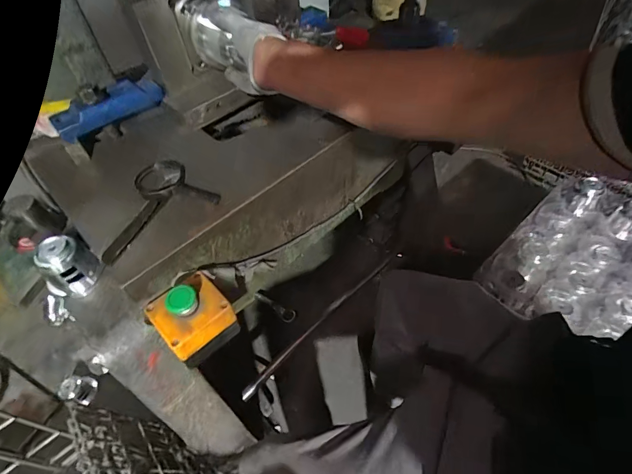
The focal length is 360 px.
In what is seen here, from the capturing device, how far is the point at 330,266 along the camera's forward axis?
137.7 cm

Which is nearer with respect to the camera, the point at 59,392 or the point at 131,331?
the point at 131,331

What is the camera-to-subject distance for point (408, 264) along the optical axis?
1.20 metres

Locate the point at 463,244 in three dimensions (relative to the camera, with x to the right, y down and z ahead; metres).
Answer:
(0.487, 0.025, 1.183)

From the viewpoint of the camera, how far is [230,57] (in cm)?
48.8

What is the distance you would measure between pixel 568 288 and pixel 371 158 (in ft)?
1.76

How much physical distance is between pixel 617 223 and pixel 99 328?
3.572 ft

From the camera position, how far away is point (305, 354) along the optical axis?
110.0 centimetres

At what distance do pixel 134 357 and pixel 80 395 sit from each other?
0.65 metres

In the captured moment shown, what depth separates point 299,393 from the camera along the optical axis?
1047 millimetres

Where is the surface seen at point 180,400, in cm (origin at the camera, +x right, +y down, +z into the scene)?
(-24.2, 29.2, 64.1)

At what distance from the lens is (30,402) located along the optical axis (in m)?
1.02

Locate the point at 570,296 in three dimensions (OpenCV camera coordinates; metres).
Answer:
(0.551, 0.130, 0.777)

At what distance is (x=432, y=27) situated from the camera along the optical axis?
58.0 cm

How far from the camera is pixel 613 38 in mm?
988

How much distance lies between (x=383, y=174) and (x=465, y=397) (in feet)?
1.29

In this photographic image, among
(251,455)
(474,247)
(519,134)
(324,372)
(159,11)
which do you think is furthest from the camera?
(474,247)

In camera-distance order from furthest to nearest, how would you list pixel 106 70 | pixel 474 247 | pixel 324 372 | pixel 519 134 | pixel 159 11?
pixel 474 247
pixel 324 372
pixel 106 70
pixel 159 11
pixel 519 134

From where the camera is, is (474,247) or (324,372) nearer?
(324,372)

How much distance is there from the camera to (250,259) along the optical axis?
0.52 m

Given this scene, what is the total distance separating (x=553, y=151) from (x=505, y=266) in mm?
579

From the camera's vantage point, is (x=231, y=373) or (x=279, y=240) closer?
(x=279, y=240)

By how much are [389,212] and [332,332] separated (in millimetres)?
432
